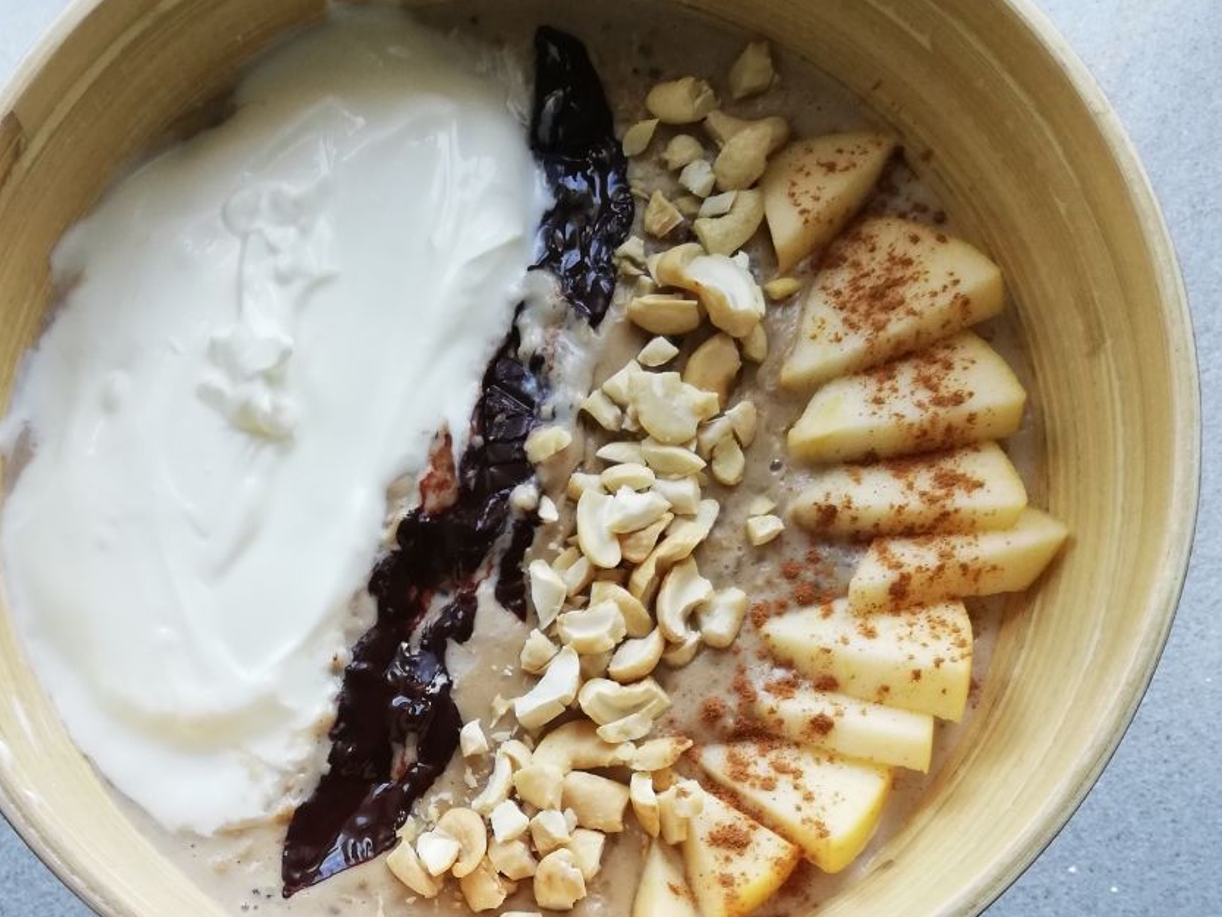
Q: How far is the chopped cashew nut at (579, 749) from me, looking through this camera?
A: About 12.8in.
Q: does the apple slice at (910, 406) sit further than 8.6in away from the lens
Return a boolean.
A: True
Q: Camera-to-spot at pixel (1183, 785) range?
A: About 14.2in.
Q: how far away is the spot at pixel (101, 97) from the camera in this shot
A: About 12.7in.
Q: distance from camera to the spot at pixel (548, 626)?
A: About 13.0in.
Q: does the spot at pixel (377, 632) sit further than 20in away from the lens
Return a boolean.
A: False
